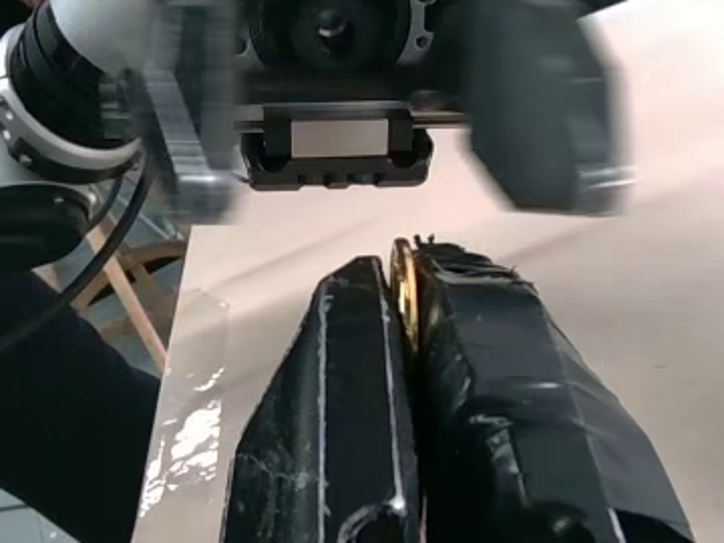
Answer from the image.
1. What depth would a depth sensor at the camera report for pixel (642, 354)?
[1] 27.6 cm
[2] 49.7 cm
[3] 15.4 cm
1
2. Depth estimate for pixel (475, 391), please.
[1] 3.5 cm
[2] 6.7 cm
2
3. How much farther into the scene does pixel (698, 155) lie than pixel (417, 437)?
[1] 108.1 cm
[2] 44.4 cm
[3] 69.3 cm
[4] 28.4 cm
4
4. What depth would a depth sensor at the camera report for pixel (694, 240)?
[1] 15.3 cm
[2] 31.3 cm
2
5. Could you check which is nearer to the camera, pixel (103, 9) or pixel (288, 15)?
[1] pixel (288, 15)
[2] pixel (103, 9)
1
